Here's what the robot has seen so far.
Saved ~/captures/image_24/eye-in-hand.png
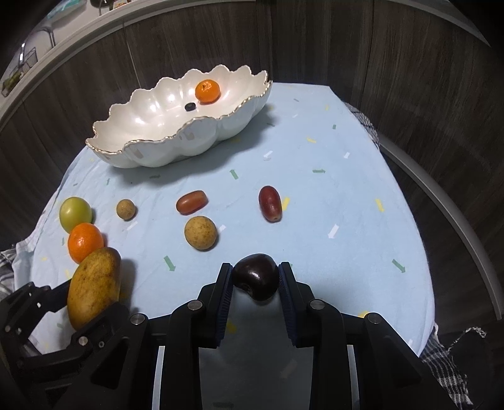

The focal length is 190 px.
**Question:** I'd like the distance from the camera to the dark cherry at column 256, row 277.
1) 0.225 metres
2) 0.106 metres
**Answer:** 2

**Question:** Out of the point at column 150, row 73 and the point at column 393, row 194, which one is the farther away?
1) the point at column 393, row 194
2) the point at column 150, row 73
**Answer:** 2

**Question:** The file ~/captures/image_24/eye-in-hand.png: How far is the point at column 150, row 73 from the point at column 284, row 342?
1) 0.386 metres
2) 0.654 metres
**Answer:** 2

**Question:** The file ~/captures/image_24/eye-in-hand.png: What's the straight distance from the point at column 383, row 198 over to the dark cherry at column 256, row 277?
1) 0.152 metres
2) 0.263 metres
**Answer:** 1

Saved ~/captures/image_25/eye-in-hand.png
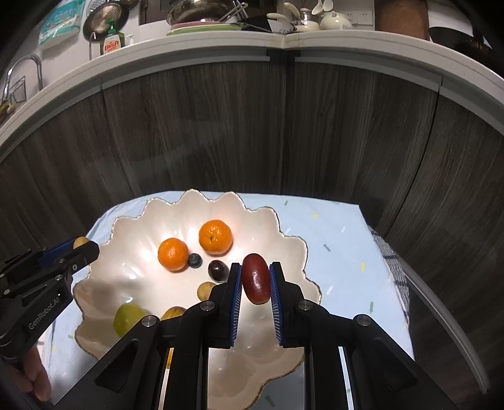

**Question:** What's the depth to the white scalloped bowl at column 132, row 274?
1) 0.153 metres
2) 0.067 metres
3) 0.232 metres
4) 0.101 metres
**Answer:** 3

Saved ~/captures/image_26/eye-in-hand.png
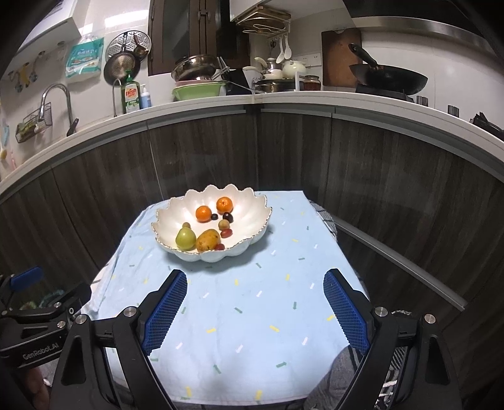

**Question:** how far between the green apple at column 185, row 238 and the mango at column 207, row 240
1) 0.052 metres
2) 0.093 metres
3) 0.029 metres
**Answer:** 1

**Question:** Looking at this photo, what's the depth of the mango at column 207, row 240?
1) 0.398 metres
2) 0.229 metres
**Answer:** 1

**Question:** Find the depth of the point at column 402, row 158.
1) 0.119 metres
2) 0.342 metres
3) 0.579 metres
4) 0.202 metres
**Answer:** 2

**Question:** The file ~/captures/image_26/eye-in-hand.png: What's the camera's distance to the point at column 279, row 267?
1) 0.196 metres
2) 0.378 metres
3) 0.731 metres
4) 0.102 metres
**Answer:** 2

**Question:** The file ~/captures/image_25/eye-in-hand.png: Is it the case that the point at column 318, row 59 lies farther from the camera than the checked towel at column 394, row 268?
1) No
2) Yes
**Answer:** 2

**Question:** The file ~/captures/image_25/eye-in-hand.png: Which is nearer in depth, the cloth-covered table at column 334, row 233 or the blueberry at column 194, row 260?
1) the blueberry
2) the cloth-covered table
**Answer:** 1

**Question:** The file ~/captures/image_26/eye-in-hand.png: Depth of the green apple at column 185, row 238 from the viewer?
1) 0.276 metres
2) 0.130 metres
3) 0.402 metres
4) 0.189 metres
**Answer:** 3

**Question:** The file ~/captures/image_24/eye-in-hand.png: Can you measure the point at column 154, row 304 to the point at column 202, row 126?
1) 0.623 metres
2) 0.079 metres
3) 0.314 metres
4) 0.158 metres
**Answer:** 4

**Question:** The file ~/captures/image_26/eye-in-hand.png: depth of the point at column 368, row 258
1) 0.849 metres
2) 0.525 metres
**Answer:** 2

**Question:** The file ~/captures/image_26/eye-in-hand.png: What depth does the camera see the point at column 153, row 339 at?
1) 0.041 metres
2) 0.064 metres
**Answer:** 2

